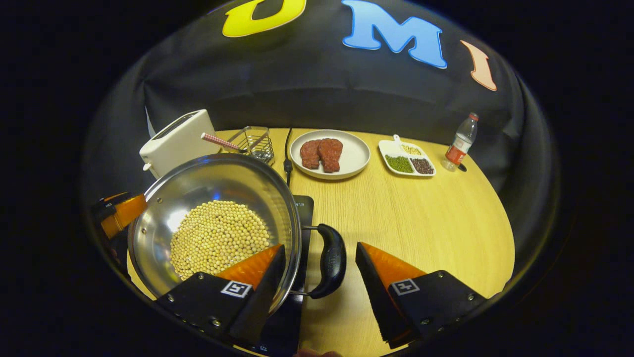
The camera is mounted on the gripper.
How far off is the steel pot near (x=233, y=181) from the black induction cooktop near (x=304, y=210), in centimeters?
approx 12.4 centimeters
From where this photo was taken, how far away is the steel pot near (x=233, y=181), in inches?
About 8.8 inches.
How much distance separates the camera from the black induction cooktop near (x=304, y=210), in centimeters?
22.2 centimeters or so.
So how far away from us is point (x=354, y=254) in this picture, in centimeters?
Roughly 23.5 centimeters from the viewpoint.
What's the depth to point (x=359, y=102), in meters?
The camera is 0.432 meters from point (x=359, y=102).
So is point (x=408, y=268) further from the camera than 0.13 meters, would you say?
no
